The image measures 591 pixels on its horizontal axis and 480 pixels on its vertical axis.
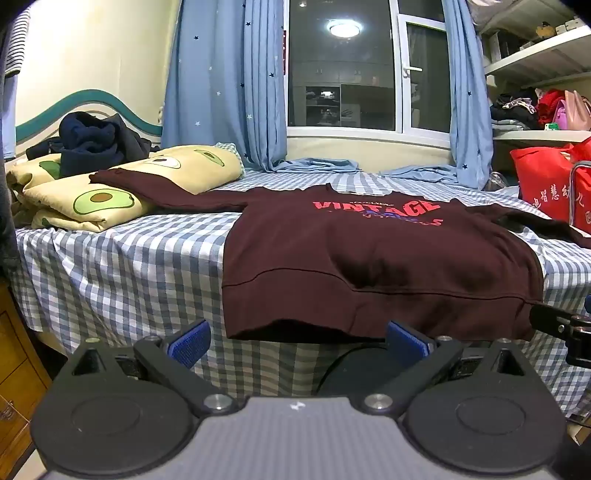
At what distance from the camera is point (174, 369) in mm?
71

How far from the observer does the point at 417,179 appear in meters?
1.45

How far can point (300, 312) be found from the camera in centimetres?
27.6

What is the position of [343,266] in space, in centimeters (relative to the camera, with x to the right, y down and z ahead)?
(5.3, 1.4, 33.8)

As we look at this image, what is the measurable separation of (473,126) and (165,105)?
2.05 metres

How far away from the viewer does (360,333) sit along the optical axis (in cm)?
29.2

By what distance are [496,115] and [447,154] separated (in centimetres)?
46.4

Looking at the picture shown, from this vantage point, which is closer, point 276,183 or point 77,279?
point 77,279

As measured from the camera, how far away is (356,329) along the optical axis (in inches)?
11.57

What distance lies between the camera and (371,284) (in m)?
0.34

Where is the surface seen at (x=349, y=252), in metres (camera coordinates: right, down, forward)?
(0.062, -0.004, 0.341)

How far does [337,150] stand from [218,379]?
5.327 feet

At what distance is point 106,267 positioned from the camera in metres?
0.39

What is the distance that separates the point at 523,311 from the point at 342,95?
183.4 centimetres

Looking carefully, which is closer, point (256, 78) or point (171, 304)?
point (171, 304)

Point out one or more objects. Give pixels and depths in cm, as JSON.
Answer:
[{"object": "avocado quilt", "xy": [110, 199], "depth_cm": 46.6}, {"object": "checked bed", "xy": [129, 266], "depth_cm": 37.7}]

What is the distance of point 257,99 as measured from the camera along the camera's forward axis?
1.46 metres

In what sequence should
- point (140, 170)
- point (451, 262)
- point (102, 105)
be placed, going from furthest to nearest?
point (102, 105) > point (140, 170) > point (451, 262)
